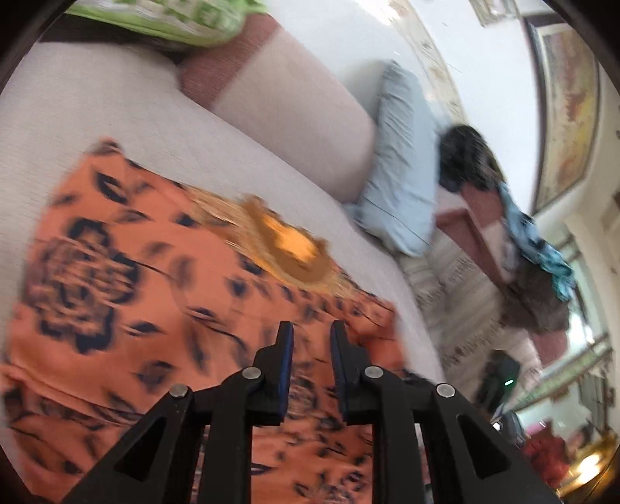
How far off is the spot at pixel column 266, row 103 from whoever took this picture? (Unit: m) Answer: The camera is 0.390 m from the spot at pixel column 266, row 103.
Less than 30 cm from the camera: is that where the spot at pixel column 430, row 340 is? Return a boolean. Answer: false
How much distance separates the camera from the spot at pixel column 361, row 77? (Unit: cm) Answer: Looks like 60.0 cm.
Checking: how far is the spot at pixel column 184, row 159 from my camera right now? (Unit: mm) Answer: 249 mm, roughly.
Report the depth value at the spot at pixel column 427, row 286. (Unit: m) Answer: Around 0.729 m.
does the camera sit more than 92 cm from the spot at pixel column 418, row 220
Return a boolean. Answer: false
